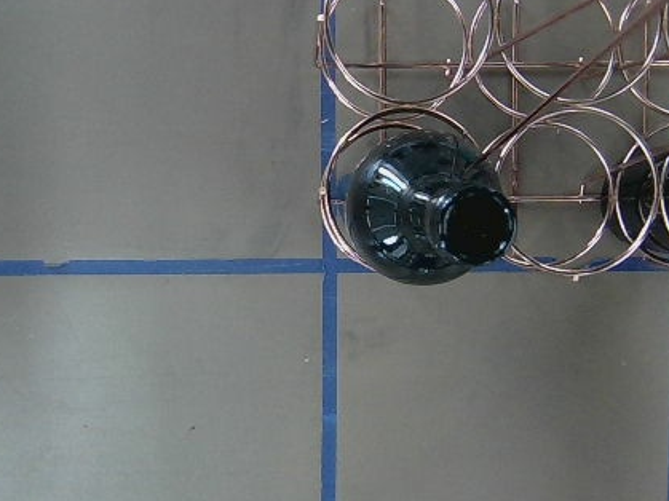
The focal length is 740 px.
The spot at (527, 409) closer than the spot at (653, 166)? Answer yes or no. No
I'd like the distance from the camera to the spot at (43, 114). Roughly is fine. 48 centimeters
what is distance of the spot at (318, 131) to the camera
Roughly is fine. 49 centimeters
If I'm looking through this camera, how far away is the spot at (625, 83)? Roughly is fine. 49 centimeters
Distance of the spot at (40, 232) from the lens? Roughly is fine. 49 centimeters
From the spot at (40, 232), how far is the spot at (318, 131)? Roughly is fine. 20 centimeters
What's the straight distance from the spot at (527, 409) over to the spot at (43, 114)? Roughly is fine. 38 centimeters
